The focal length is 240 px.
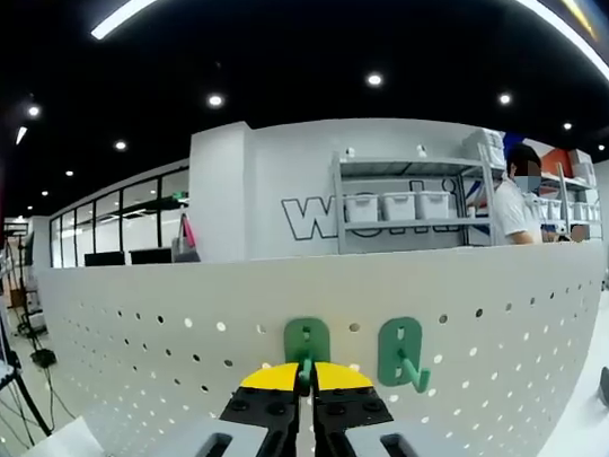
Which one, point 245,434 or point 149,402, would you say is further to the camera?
point 149,402

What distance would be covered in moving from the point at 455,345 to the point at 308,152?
2652mm

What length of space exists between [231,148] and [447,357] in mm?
2658

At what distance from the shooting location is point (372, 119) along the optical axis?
2567mm

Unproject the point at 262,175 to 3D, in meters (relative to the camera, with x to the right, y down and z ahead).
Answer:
(-0.475, -0.604, 2.625)

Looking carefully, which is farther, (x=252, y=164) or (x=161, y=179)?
(x=161, y=179)

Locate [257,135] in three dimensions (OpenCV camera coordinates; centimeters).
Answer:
(-55.8, -112.3, 268.8)

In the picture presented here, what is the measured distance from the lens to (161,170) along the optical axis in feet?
10.968

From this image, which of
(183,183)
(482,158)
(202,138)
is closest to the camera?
(482,158)

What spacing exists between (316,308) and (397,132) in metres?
2.897

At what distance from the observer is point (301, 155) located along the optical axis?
259.9 centimetres

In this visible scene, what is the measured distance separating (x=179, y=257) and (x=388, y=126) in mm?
2760

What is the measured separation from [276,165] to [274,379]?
2.671 m

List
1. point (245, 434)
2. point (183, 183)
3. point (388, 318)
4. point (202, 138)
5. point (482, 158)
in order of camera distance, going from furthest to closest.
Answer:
point (183, 183) > point (202, 138) > point (482, 158) > point (388, 318) > point (245, 434)

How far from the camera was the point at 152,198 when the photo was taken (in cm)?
329.8

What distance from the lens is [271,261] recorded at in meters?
0.124

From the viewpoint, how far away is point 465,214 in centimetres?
227.1

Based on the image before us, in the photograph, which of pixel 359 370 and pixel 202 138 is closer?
pixel 359 370

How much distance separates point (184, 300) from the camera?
13.1cm

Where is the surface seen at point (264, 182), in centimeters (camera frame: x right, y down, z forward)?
(-44.5, -52.2, 261.3)

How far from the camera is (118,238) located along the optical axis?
3.404m

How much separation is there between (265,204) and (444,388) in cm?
255.9

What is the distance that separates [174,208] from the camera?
3.207m
